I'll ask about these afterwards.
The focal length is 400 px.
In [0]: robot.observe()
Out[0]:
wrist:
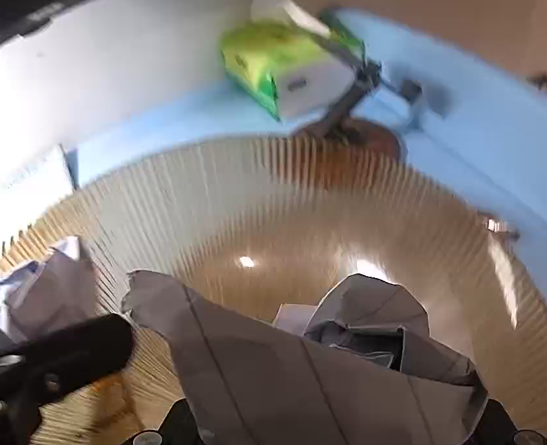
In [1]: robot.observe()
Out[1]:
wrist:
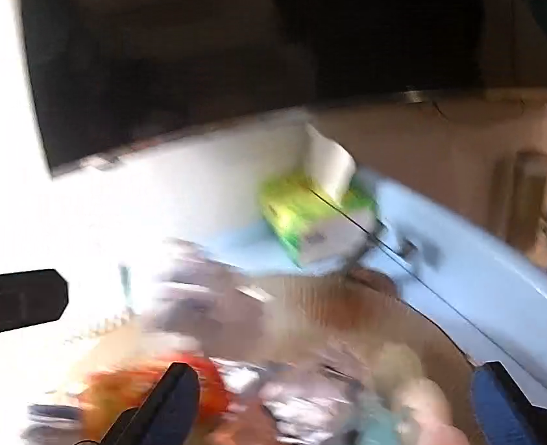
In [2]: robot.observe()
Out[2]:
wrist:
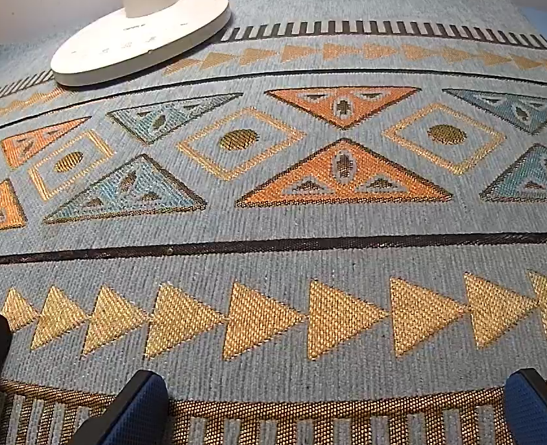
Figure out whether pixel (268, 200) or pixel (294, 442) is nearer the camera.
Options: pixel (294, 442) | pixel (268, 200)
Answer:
pixel (294, 442)
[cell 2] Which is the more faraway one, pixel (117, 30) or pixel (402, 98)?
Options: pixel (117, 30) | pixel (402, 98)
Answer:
pixel (117, 30)
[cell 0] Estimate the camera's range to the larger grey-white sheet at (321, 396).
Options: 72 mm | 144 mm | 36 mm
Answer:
72 mm
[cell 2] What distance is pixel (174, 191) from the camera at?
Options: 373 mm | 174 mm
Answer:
174 mm
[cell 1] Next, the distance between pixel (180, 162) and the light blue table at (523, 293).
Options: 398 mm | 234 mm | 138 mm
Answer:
398 mm
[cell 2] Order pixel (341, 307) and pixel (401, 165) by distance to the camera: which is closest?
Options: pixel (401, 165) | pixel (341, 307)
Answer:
pixel (341, 307)
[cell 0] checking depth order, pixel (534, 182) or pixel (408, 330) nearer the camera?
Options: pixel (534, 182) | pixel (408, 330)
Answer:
pixel (408, 330)
